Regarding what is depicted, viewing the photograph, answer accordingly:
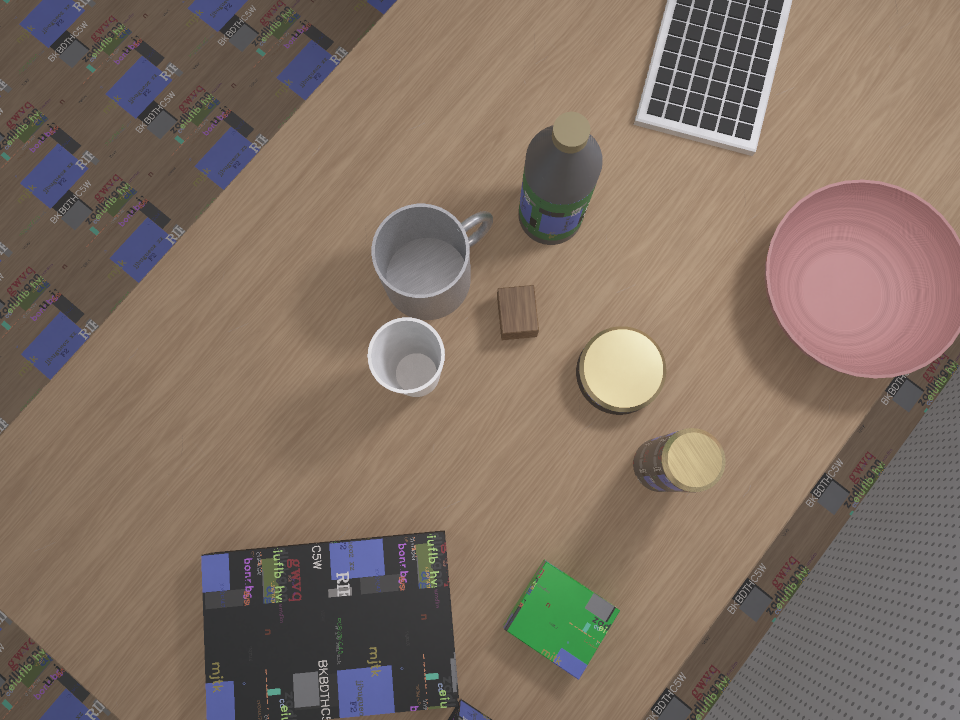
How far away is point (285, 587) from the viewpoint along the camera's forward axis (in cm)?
73.6

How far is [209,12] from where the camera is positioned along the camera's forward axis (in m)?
1.707

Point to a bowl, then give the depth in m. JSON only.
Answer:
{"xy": [865, 279], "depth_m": 0.809}

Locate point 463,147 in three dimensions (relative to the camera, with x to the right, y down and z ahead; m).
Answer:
(-0.018, -0.227, 0.838)

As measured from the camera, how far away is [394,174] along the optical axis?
83.3 cm

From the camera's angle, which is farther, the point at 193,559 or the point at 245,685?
the point at 193,559

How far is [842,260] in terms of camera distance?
2.665 ft

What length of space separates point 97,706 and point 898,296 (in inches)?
59.28

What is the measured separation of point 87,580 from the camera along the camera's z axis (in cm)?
76.5

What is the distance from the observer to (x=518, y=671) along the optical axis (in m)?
0.750

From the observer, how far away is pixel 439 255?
32.05 inches

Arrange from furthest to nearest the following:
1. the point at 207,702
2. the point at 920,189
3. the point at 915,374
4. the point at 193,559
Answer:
1. the point at 915,374
2. the point at 920,189
3. the point at 193,559
4. the point at 207,702

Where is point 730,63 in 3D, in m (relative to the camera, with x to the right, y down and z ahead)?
(0.266, -0.315, 0.835)

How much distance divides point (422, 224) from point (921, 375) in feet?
4.078

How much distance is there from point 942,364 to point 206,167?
5.112 feet

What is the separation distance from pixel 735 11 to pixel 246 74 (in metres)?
1.165

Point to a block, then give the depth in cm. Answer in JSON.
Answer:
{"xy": [517, 312], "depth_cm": 77.3}

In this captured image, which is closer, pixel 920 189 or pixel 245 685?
pixel 245 685

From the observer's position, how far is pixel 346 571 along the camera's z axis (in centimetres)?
73.8
